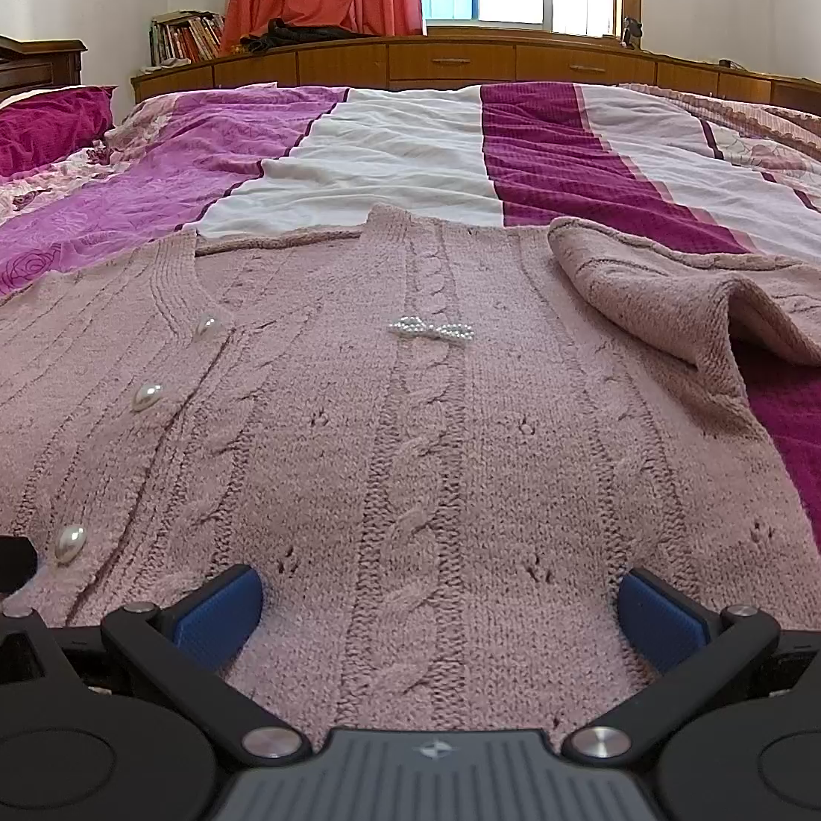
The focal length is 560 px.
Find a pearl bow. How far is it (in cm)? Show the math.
Position in the image: (433, 330)
Endpoints: (389, 324), (473, 334)
Size in the image = √((473 - 389)² + (334 - 324)²) = 85 px
Actual size ≈ 3.7 cm
Distance from the camera = focal length × actual size / size in the image = 560 × 3.7 / 85 = 24.4 cm
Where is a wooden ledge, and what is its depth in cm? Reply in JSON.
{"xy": [515, 54], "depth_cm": 193.5}
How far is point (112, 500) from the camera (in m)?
0.154
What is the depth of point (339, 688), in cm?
11.2
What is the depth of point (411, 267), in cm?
31.0
